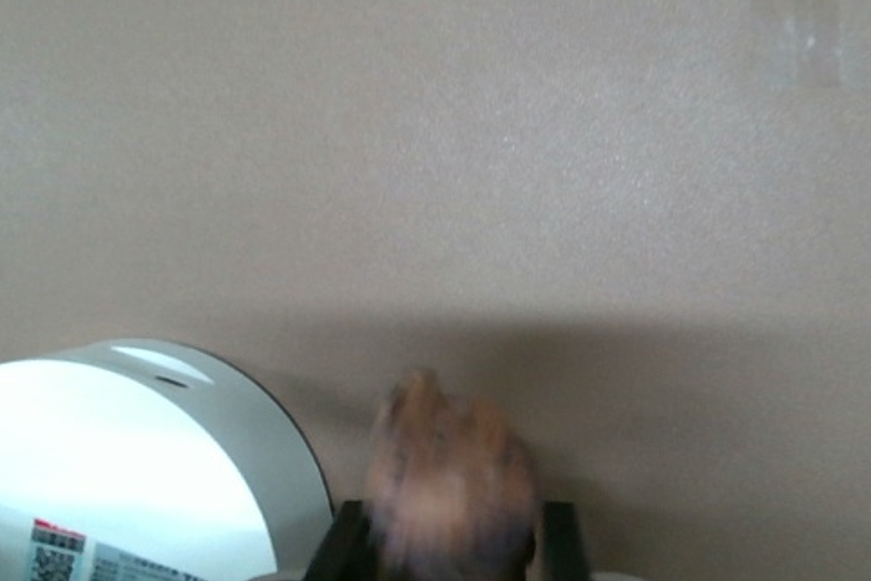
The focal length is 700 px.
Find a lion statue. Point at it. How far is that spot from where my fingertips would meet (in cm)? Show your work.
Where the fingertips would meet: at (455, 542), depth ≈ 16.4 cm
Lion statue: at (448, 533), depth ≈ 14.0 cm
Forward = object depth − fingertip depth = 14.0 − 16.4 = -2.4 cm
Right of the fingertips ≈ 0.0 cm
Down from the fingertips ≈ -1.1 cm
Straight-line distance = √(forward² + right² + down²) = √((-2.4)² + 0.0² + (-1.1)²) = 2.6 cm
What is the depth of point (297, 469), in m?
0.184
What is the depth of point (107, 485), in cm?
16.8
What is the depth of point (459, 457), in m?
0.147
